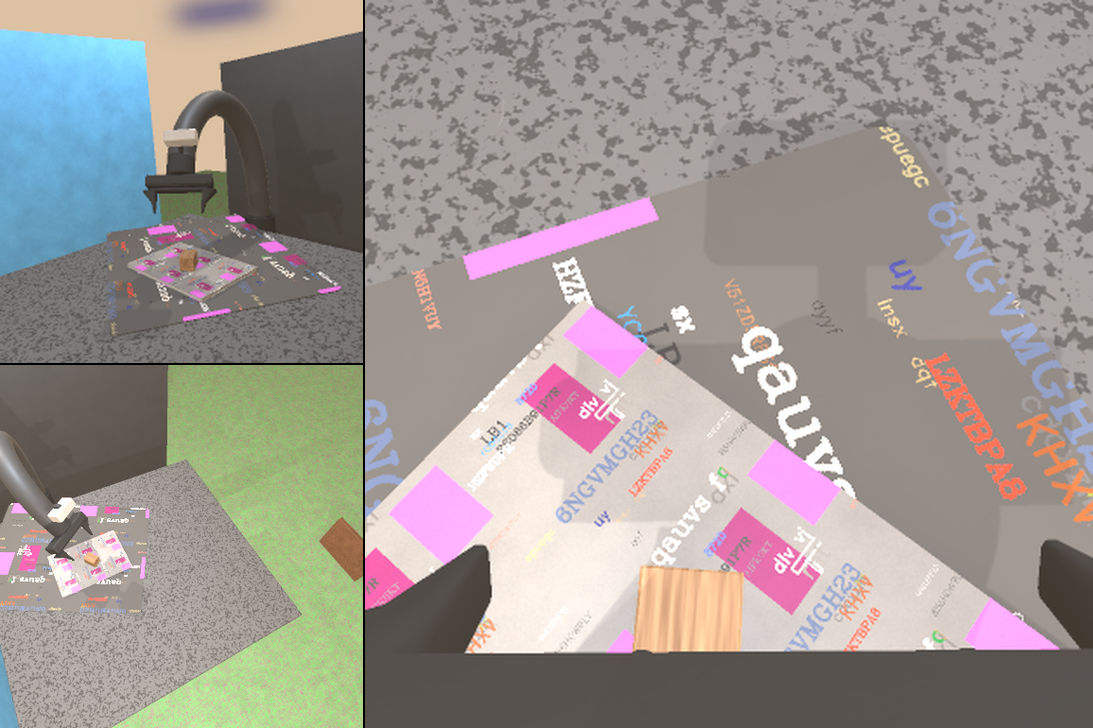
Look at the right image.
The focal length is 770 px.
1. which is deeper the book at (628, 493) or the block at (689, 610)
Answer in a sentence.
Of the book at (628, 493) and the block at (689, 610), the camera is farther from the book.
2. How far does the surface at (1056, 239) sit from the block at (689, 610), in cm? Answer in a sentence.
The 3D distance between the block at (689, 610) and the surface at (1056, 239) comes to 22.6 cm.
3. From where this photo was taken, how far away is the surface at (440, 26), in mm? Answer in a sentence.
The z-distance from the camera to the surface at (440, 26) is 370 mm.
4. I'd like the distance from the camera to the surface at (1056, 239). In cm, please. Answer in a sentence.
From the lens, the surface at (1056, 239) is about 33.5 cm away.
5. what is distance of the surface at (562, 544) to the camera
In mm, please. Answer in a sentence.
In this image, the depth of the surface at (562, 544) is roughly 258 mm.
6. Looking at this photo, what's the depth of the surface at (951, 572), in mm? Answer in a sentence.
In this image, the depth of the surface at (951, 572) is roughly 262 mm.
